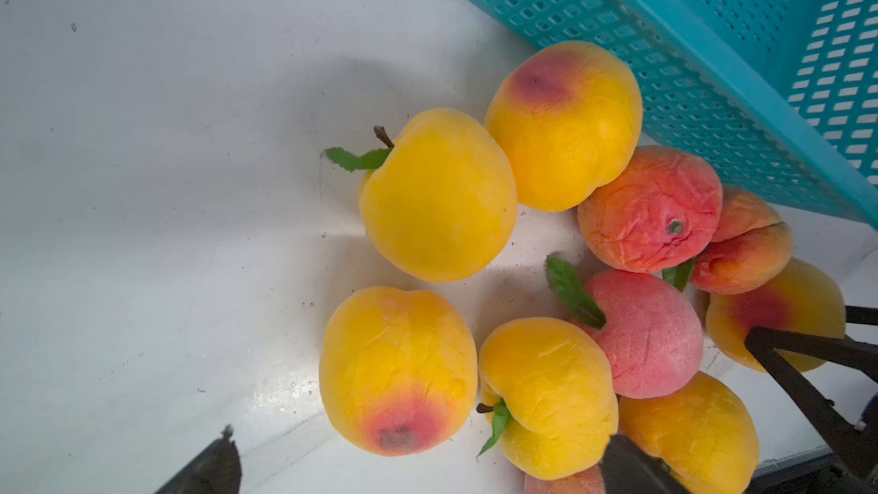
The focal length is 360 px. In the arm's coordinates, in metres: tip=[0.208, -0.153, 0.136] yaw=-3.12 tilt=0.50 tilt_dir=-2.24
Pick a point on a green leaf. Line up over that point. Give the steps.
Green leaf: at (563, 276)
Going straight down, the gripper lands at: (362, 365)
Gap right in the picture ~ 0.148 m
Gap up in the picture ~ 0.017 m
Picture right, in the arm's axes = (cos(yaw), sin(yaw)) = (cos(-3.12), sin(-3.12)) = (-1.000, -0.022)
Picture up, in the arm's axes = (-sin(yaw), cos(yaw)) = (0.022, -1.000)
Move = gap right * picture right + gap up * picture up = 0.148 * (-1.000, -0.022) + 0.017 * (0.022, -1.000) = (-0.148, -0.020) m
Target = tip + move = (0.208, -0.153) + (-0.148, -0.020) = (0.060, -0.173) m
Distance to move = sqrt((-0.148)**2 + (-0.020)**2) = 0.149 m
Lined up to begin with (within 0.02 m)? 0.149 >= 0.02, so no
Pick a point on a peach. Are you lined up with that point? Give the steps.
Peach: at (649, 220)
Going straight down, the gripper lands at: (362, 365)
Gap right in the picture ~ 0.156 m
Gap up in the picture ~ 0.053 m
Picture right, in the arm's axes = (cos(yaw), sin(yaw)) = (cos(-3.12), sin(-3.12)) = (-1.000, -0.022)
Picture up, in the arm's axes = (-sin(yaw), cos(yaw)) = (0.022, -1.000)
Move = gap right * picture right + gap up * picture up = 0.156 * (-1.000, -0.022) + 0.053 * (0.022, -1.000) = (-0.155, -0.056) m
Target = tip + move = (0.208, -0.153) + (-0.155, -0.056) = (0.053, -0.209) m
Distance to move = sqrt((-0.155)**2 + (-0.056)**2) = 0.165 m
Lined up (within 0.02 m)? 0.165 >= 0.02, so no
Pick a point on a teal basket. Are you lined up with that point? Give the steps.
Teal basket: at (757, 19)
Going straight down, the gripper lands at: (362, 365)
Gap right in the picture ~ 0.322 m
Gap up in the picture ~ 0.196 m
Picture right, in the arm's axes = (cos(yaw), sin(yaw)) = (cos(-3.12), sin(-3.12)) = (-1.000, -0.022)
Picture up, in the arm's axes = (-sin(yaw), cos(yaw)) = (0.022, -1.000)
Move = gap right * picture right + gap up * picture up = 0.322 * (-1.000, -0.022) + 0.196 * (0.022, -1.000) = (-0.318, -0.203) m
Target = tip + move = (0.208, -0.153) + (-0.318, -0.203) = (-0.110, -0.356) m
Distance to move = sqrt((-0.318)**2 + (-0.203)**2) = 0.377 m
Lined up (within 0.02 m)? 0.377 >= 0.02, so no
